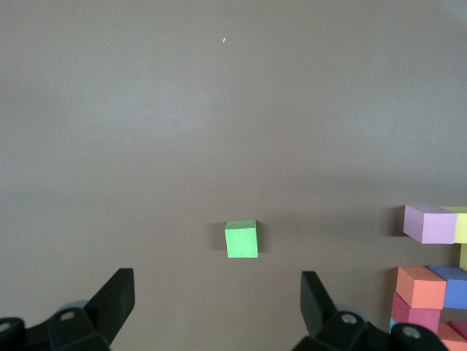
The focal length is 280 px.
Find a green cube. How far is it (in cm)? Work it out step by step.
Position in the image: (241, 240)
Opposite edges: (240, 220), (242, 257)
Size in pixels = √((242 - 240)² + (257 - 220)²) = 37 px
Real size ≈ 7.5 cm
Distance = focal length · real size / size in pixels = 280 · 7.5 / 37 = 56.8 cm
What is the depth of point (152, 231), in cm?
62.0
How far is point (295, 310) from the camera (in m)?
0.629
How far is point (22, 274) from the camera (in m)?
0.650
